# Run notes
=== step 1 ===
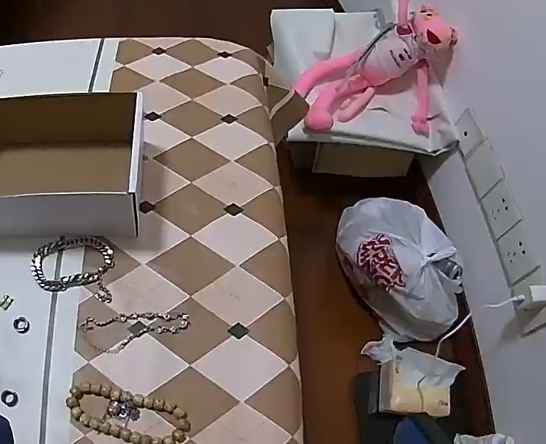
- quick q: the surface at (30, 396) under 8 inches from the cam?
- Nope.
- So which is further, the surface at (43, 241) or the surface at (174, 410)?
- The surface at (43, 241).
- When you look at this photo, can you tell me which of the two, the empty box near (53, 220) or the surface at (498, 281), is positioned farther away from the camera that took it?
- The surface at (498, 281).
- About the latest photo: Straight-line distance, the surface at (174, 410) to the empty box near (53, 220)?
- 7.5 inches.
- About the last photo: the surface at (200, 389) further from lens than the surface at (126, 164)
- Nope.
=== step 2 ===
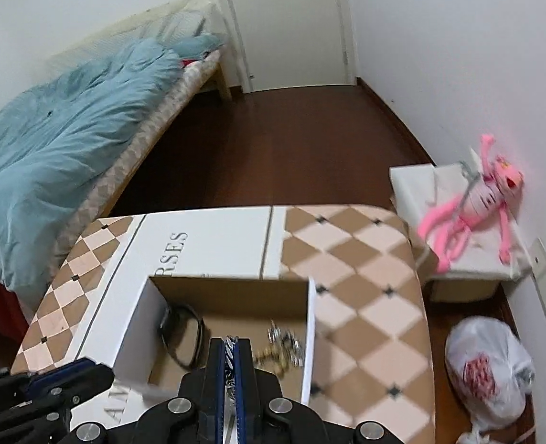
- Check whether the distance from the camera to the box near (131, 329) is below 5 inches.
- Nope.
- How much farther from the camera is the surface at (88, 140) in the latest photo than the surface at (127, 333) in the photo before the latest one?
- 9.8 inches.
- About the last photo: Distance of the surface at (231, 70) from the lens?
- 84.7 inches.
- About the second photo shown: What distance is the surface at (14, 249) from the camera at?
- 14.4 inches.
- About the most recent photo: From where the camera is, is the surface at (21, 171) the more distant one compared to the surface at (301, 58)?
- Nope.
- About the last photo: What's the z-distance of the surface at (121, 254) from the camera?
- 16.7 inches.
